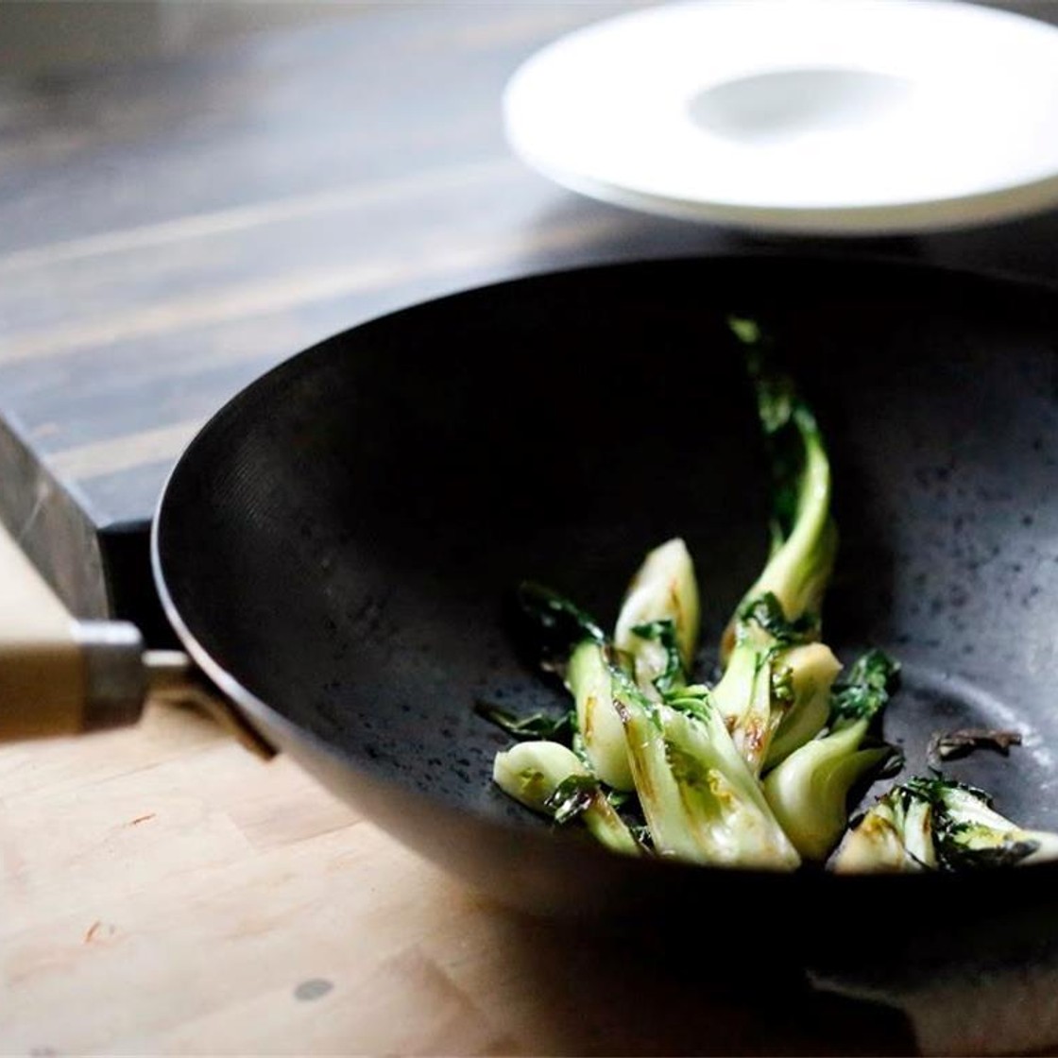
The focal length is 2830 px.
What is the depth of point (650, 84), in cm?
101.0
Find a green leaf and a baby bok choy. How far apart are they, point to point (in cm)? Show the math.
Green leaf: pixel (528, 725), depth ~ 79.0 cm
Baby bok choy: pixel (791, 500), depth ~ 86.9 cm
Offset in the image plane ~ 9.9 cm
Depth offset = 86.9 - 79.0 = 7.9 cm
Total distance = sqrt(offset in the image plane**2 + depth offset**2) = sqrt(9.9**2 + 7.9**2) = 12.7 cm
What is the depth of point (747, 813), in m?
0.711
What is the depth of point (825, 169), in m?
0.944
